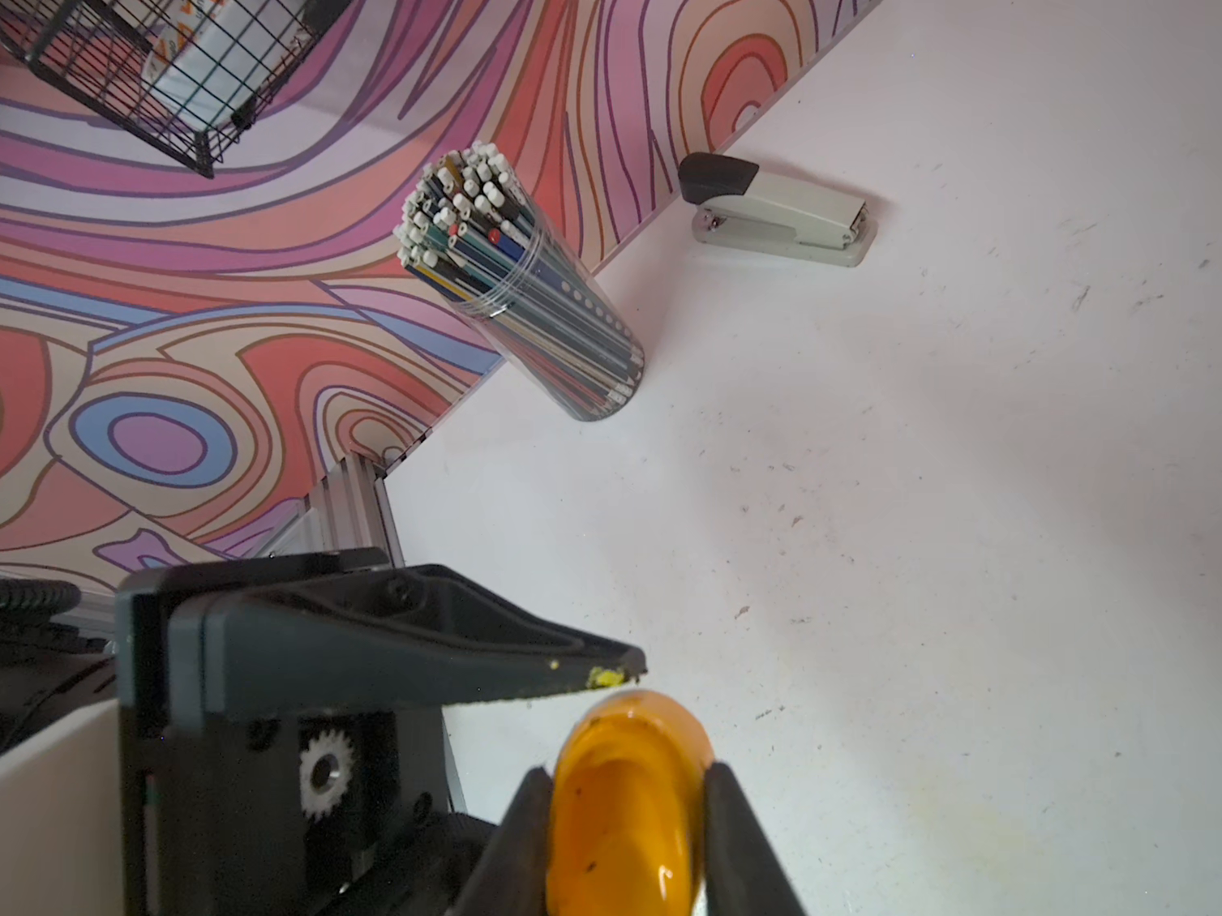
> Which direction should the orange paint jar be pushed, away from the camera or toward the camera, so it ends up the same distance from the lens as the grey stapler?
Away from the camera
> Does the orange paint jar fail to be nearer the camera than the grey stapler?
No
